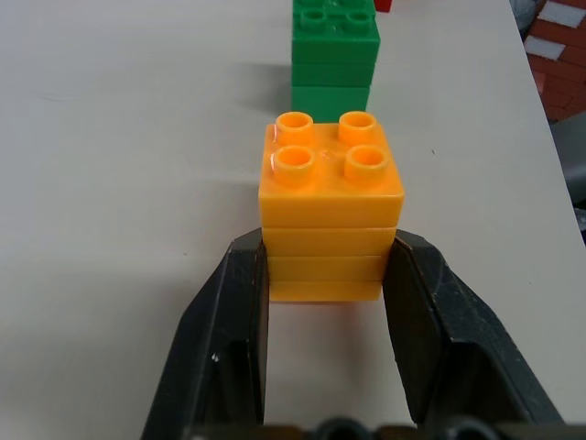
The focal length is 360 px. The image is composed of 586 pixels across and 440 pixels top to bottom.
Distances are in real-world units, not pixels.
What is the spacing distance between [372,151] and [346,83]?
71mm

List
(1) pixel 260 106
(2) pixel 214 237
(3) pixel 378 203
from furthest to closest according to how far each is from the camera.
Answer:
(1) pixel 260 106
(2) pixel 214 237
(3) pixel 378 203

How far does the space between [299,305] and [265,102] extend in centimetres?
10.4

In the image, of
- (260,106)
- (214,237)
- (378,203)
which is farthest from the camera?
(260,106)

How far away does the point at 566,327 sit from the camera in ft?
0.34

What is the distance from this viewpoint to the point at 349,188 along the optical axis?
80 mm

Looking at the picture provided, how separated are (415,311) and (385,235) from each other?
0.02 meters

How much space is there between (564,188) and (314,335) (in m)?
0.12

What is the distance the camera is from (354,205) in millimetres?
80

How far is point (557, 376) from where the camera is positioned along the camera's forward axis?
97 mm

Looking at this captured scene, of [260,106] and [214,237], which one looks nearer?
[214,237]

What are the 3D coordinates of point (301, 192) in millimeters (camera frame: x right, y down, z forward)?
(2, -6, 80)

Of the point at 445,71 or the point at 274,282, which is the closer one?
the point at 274,282

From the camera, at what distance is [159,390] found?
58 millimetres

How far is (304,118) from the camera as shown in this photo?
97 mm

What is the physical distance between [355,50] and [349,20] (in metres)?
0.01

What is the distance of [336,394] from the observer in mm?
90

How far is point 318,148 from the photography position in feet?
0.30

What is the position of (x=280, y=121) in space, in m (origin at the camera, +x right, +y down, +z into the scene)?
(-0.003, -0.026, 0.096)

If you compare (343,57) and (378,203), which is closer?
(378,203)

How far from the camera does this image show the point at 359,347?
97mm

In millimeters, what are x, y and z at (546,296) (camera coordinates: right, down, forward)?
(78, 23, 110)

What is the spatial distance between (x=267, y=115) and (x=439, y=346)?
0.13 meters
